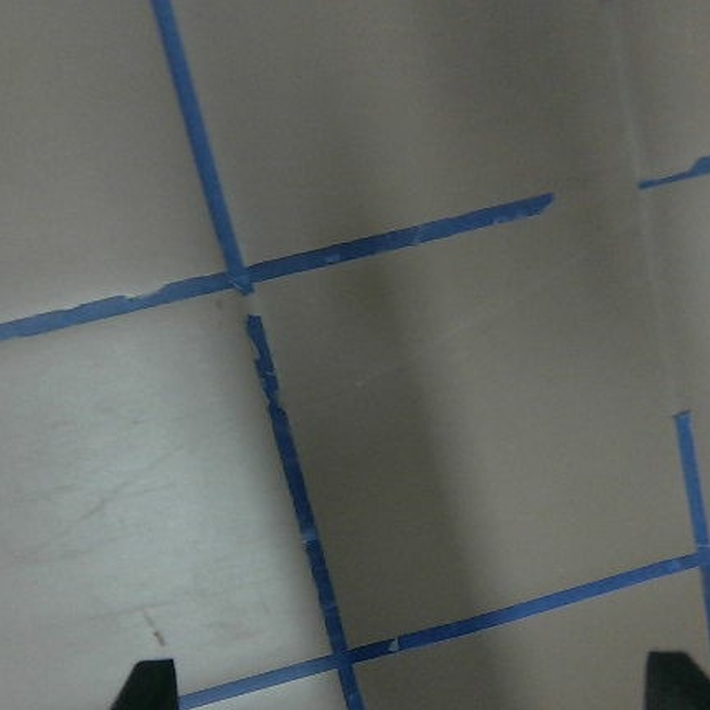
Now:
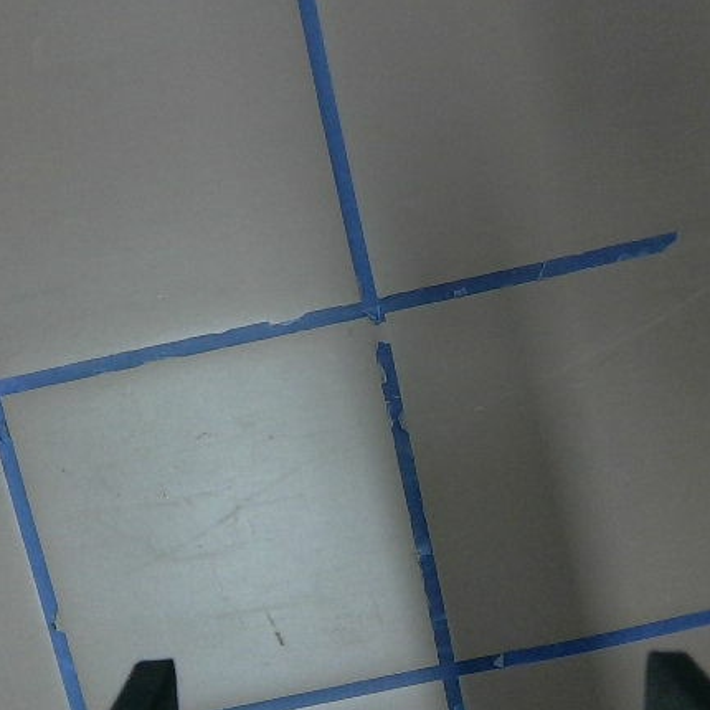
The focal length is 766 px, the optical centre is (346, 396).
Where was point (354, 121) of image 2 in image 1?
[209, 75]
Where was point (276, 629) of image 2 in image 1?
[155, 629]
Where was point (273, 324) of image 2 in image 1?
[129, 298]
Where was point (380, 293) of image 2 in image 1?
[247, 261]
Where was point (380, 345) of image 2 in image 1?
[250, 319]
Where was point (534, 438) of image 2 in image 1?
[417, 411]
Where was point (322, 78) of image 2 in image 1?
[172, 28]
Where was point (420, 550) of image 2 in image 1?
[305, 536]
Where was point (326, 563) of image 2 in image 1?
[203, 555]
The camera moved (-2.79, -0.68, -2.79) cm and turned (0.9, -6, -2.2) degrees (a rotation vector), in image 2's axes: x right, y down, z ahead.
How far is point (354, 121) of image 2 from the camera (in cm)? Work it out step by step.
In image 1: (209, 75)
Lens distortion: small
Corrected for the turn = (209, 75) rotated by (-0.9, 6, 2.2) degrees = (303, 89)
Shift in x = 303 - 354 = -51 px
Pixels from centre = 303 - 346 = -43 px
Depth = (focal length * move right - pixels from centre * move ahead) / shift = (766 * (-2.79) - (-43) * (-2.79)) / (-51) = (-2137.14 - 119.97) / (-51) = -2257.11 / (-51) = 44.3 cm
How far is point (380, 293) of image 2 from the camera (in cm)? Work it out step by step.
In image 1: (247, 261)
Lens distortion: small
Corrected for the turn = (247, 261) rotated by (-0.9, 6, 2.2) degrees = (333, 272)
Shift in x = 333 - 380 = -47 px
Pixels from centre = 333 - 346 = -13 px
Depth = (focal length * move right - pixels from centre * move ahead) / shift = (766 * (-2.79) - (-13) * (-2.79)) / (-47) = (-2137.14 - 36.27) / (-47) = -2173.41 / (-47) = 46.2 cm
